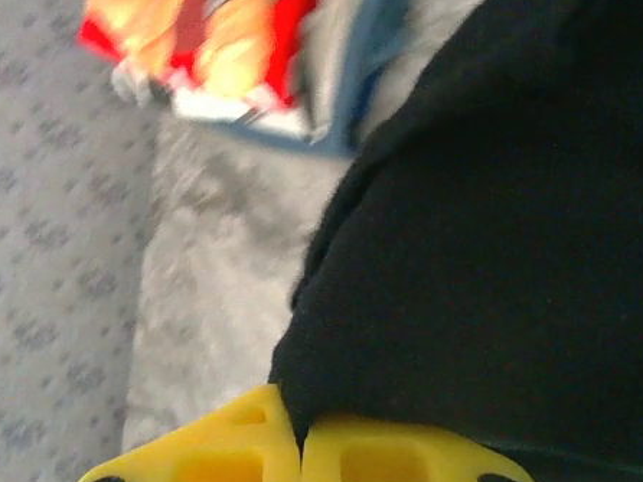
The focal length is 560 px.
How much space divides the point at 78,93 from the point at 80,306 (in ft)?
0.822

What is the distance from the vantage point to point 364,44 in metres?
0.348

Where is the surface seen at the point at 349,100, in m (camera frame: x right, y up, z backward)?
(0.018, 0.091, -0.359)

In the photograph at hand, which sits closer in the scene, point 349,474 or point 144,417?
point 349,474

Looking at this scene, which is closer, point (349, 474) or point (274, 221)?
point (349, 474)

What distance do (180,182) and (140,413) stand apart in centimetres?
26.4

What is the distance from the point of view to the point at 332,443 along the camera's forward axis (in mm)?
73

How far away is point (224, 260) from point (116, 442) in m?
0.357

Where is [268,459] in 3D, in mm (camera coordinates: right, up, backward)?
(-6, -26, -69)

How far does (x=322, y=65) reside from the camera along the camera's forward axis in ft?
1.155

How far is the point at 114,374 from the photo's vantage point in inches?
27.73

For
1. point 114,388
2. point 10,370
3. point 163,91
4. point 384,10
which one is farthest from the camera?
point 114,388

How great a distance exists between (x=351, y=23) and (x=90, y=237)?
0.447 meters

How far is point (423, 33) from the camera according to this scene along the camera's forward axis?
1.169 feet

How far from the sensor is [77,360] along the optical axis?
2.199 feet

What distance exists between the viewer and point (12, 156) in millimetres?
584

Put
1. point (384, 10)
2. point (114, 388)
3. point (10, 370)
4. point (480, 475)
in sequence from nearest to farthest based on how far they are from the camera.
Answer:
point (480, 475)
point (384, 10)
point (10, 370)
point (114, 388)

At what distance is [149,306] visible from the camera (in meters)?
0.631

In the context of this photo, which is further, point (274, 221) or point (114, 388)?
point (114, 388)

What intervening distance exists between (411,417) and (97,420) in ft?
2.339

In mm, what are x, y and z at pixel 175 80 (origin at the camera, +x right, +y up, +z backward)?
(-102, 112, -382)

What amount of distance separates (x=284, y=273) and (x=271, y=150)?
0.104 metres

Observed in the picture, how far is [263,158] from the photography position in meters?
0.479
